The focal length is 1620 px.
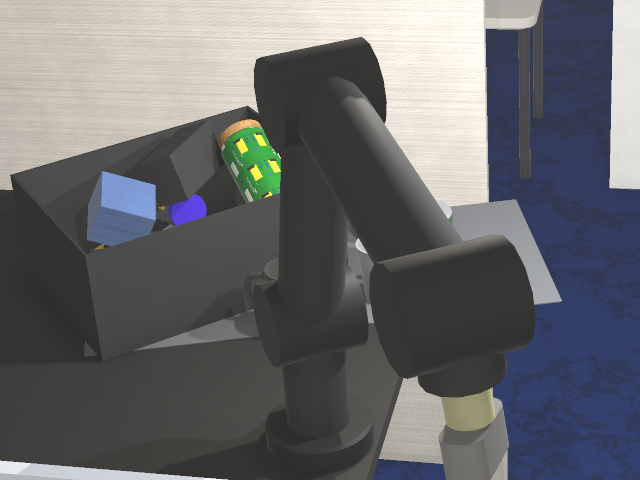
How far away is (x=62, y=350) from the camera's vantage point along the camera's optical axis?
2.31 metres

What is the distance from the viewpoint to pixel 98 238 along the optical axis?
7.588 ft

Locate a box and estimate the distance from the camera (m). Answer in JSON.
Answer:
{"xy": [120, 210], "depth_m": 2.285}

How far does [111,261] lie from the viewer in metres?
2.22

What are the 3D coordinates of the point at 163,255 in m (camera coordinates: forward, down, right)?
(2.255, 0.022, -0.217)

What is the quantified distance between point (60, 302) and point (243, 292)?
0.27 meters

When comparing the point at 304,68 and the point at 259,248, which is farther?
the point at 259,248

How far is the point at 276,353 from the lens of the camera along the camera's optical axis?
6.408ft

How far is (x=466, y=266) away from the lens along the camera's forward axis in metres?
1.39

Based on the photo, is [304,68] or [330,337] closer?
[304,68]

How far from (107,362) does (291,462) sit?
1.240ft

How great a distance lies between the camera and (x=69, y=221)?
2.50 m

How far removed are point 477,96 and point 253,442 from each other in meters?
1.01

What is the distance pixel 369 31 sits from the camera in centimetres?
285.9

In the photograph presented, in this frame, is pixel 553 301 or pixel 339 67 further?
pixel 553 301

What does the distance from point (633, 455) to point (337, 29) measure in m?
1.08

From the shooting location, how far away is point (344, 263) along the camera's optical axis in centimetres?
190.4

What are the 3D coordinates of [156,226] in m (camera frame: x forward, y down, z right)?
(2.496, -0.021, -0.251)
